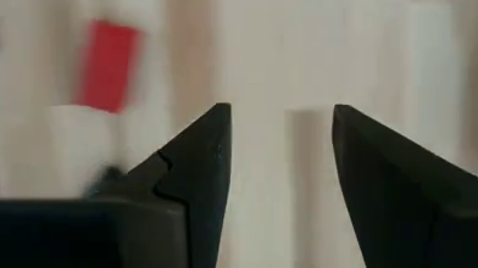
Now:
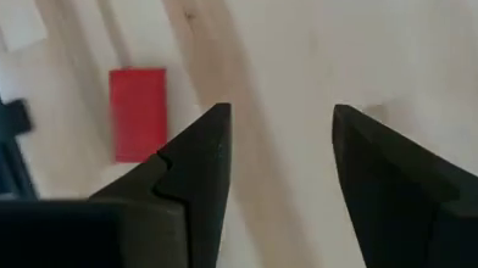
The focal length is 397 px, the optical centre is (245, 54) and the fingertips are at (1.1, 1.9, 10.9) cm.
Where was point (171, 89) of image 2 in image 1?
[146, 51]
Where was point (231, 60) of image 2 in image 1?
[206, 41]
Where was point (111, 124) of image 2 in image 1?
[81, 69]
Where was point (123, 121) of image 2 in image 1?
[93, 70]
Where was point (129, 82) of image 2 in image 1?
[111, 36]
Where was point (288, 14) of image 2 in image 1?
[266, 15]
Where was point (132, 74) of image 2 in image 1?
[115, 30]
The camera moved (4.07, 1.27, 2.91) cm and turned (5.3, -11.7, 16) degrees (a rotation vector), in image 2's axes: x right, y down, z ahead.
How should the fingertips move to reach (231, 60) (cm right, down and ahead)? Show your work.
Same point in image 1: (206, 41)
Lens distortion: small
With the camera's turn undone = (206, 41) rotated by (-5.3, 11.7, -16) degrees = (289, 77)
Shift in x = 289 − 231 = 58 px
Pixels from centre = 289 − 245 = 44 px
Depth = (focal length × move right − pixels from centre × move ahead) / shift = (397 × 4.07 − 44 × 2.91) / 58 = (1615.79 − 128.04) / 58 = 1487.75 / 58 = 25.7 cm
Right of the camera = (x − centre x) × depth / focal length = (231 − 245) × 25.7 / 397 = -0.9 cm
Down from the camera = (y − centre y) × depth / focal length = (60 − 54) × 25.7 / 397 = 0.4 cm
Offset = (right, down, depth) − fingertips = (-0.9, 0.4, 25.7) − (1.1, 1.9, 10.9) = (-2.0, -1.5, 14.8) cm
Is that point where the fingertips would close? no
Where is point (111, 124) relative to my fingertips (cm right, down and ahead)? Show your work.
Same point in image 1: (81, 69)
Lens distortion: small
With the camera's turn undone = (81, 69) rotated by (-5.3, 11.7, -16) degrees = (182, 136)
Shift in x = 182 − 111 = 71 px
Pixels from centre = 182 − 245 = -63 px
Depth = (focal length × move right − pixels from centre × move ahead) / shift = (397 × 4.07 − (-63) × 2.91) / 71 = (1615.79 − (-183.33)) / 71 = 1799.12 / 71 = 25.3 cm
Right of the camera = (x − centre x) × depth / focal length = (111 − 245) × 25.3 / 397 = -8.5 cm
Down from the camera = (y − centre y) × depth / focal length = (124 − 54) × 25.3 / 397 = 4.5 cm
Offset = (right, down, depth) − fingertips = (-8.5, 4.5, 25.3) − (1.1, 1.9, 10.9) = (-9.6, 2.6, 14.4) cm
Is that point where the fingertips would close? no
